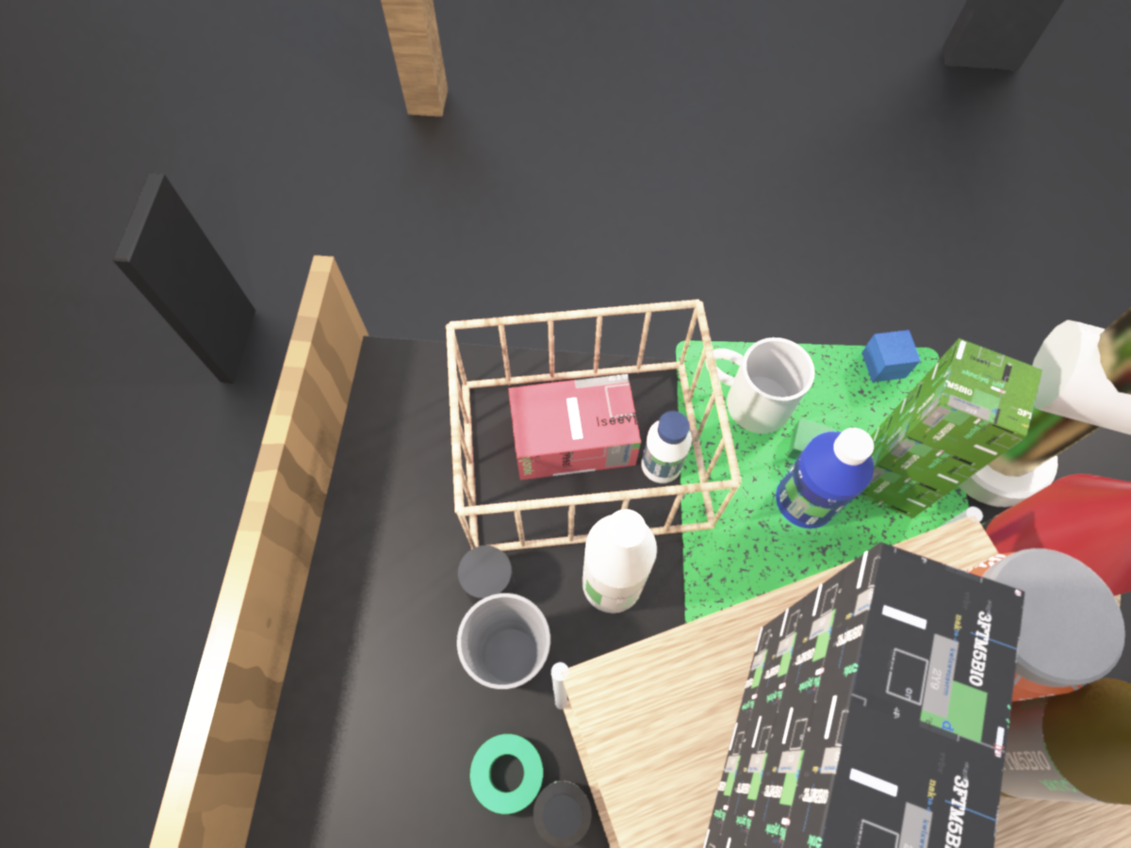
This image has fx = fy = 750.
Estimate how far from the lens the cylinder is. Give it in centimetres.
approximately 70.6 centimeters
I'm about to grab the cylinder. How wide is it? Give it in centimetres.
approximately 4.9 centimeters
Give your best guess for how wide the bottle located at (x=826, y=478) is. Give it in centimetres.
approximately 6.2 centimeters
I need the width of the box located at (x=950, y=427). Give it in centimetres.
approximately 9.2 centimeters
For this image, determine the depth of the box located at (x=950, y=427). Give it in centimetres.
approximately 62.7 centimeters
